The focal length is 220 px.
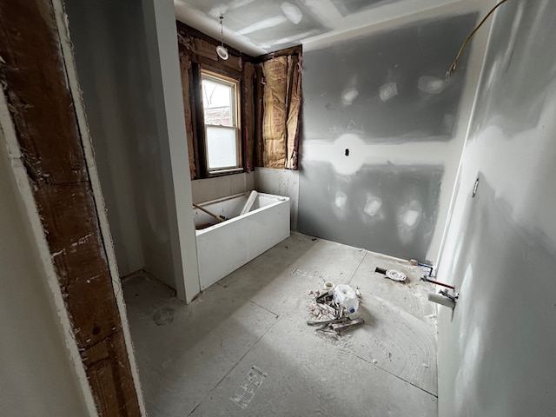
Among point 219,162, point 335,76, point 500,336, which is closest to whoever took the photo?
point 500,336

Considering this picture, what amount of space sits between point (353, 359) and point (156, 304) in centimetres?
163

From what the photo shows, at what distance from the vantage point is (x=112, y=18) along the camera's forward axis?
1715 mm

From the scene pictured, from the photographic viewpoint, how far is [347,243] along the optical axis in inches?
120

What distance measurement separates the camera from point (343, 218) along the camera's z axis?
9.86 feet

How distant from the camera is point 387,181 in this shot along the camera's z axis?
2.61m

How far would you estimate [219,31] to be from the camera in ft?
8.26

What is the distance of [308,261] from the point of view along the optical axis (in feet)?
8.72

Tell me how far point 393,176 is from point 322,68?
61.9 inches

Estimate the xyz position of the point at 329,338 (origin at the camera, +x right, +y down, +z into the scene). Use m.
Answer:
(0.38, 0.97, 1.64)

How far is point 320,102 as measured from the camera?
2812mm

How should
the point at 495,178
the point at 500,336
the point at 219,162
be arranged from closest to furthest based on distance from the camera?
1. the point at 500,336
2. the point at 495,178
3. the point at 219,162

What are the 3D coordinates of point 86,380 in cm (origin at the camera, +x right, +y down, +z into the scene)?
(-49, 44, 56)

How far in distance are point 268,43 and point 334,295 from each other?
120 inches

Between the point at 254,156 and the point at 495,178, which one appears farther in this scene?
the point at 254,156

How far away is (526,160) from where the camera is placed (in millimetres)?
728

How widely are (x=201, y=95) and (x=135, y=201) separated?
147cm

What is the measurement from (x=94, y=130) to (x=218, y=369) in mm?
2133

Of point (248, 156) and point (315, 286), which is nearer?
point (315, 286)

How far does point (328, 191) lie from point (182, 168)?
6.52 ft

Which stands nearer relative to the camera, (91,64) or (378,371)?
(378,371)

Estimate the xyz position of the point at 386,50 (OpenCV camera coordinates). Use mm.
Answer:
(1143, -1666, 2330)

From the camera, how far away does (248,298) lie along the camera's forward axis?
6.62ft
